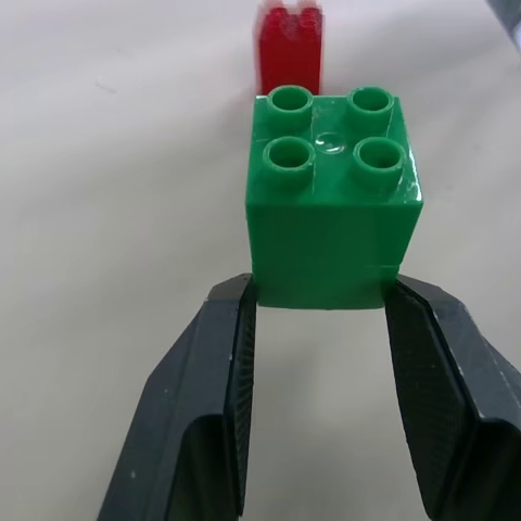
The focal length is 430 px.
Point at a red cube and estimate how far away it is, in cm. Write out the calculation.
Location: (291, 49)
Opposite edges: (255, 47), (321, 47)
Apparent size = 321 - 255 = 66 px
True size: about 3.3 cm
Depth = focal length * true size / apparent size = 430 * 3.3 / 66 = 21.5 cm
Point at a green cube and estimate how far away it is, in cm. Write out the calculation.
Location: (332, 195)
Opposite edges: (245, 197), (421, 199)
Apparent size = sqrt((421 - 245)^2 + (199 - 197)^2) = 176 px
True size: about 3.2 cm
Depth = focal length * true size / apparent size = 430 * 3.2 / 176 = 7.8 cm
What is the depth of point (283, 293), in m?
0.095
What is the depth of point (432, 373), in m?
0.068
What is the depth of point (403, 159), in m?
0.078
